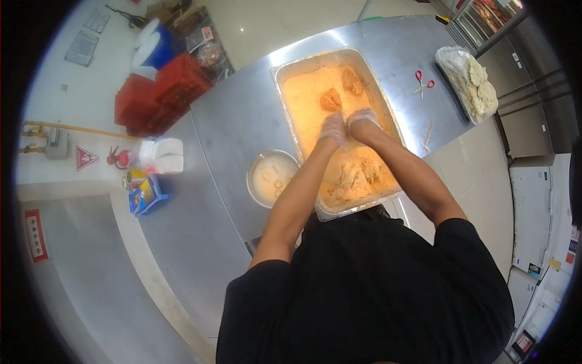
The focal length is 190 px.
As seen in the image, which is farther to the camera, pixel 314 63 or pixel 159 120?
pixel 159 120

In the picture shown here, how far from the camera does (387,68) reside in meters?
0.62

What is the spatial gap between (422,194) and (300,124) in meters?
0.47

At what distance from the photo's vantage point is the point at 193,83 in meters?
1.04

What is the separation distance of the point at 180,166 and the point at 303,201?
26.72 inches

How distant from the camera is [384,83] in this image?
637 mm

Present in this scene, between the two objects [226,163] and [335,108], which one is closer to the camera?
[335,108]

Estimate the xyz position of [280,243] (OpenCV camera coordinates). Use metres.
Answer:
(-0.038, 0.108, 0.319)

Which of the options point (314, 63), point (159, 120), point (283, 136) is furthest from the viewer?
point (159, 120)

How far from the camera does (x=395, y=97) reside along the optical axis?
0.63m

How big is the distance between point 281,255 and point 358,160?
0.42m

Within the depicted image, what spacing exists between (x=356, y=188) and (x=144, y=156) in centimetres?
82.8

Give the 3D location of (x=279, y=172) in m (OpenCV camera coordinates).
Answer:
(-0.082, -0.037, 0.649)

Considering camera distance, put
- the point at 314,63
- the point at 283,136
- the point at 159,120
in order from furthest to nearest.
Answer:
the point at 159,120, the point at 283,136, the point at 314,63

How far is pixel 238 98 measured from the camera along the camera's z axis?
0.72 m

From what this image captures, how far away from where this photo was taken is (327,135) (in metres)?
0.42

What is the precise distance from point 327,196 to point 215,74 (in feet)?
5.69

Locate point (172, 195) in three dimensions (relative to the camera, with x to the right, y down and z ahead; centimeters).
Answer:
(-65.8, 6.3, 77.3)

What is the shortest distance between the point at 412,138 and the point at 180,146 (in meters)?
0.99

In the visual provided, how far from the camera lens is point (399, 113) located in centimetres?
62.8

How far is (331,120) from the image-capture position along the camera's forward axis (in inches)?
18.10

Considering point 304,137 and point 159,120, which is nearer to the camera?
point 304,137

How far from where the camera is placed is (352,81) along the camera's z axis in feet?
1.90
